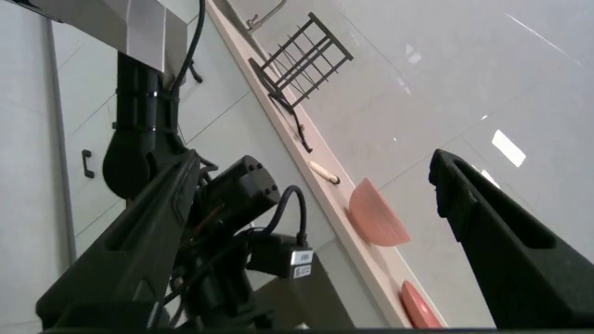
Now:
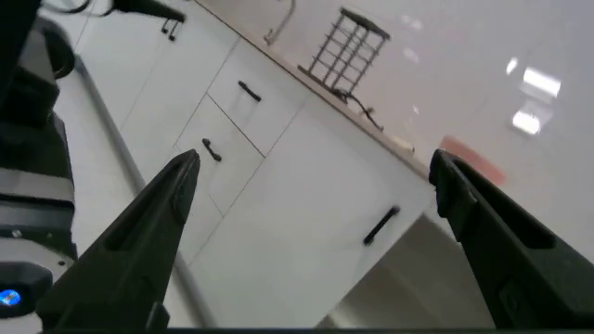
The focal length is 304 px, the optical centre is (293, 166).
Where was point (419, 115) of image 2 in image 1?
[371, 144]
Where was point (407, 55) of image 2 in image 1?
[378, 81]
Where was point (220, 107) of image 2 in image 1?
hidden
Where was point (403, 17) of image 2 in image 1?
[385, 42]
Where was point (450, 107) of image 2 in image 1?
[401, 145]
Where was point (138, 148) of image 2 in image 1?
[71, 94]
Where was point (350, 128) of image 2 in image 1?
[272, 138]
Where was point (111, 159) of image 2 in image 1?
[36, 97]
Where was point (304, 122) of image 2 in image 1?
[233, 118]
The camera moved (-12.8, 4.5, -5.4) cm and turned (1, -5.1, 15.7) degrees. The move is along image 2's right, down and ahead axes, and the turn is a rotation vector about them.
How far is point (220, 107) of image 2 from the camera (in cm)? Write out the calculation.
Same point in image 1: hidden, so can't triangulate
Estimated depth ≈ 99.5 cm
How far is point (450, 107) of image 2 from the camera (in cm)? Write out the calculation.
Same point in image 1: (401, 145)
Lens distortion: small
Without the rotation = (401, 145) rotated by (-1, 5.1, -15.7) degrees = (422, 116)
Disparity in x = 422 - 450 = -28 px
Pixels from centre = 422 - 293 = 129 px
Depth = (focal length × move right - pixels from centre × move ahead) / disparity = (304 × (-12.8) - 129 × (-5.4)) / (-28) = (-3891.2 - (-696.6)) / (-28) = -3194.6 / (-28) = 114.1 cm
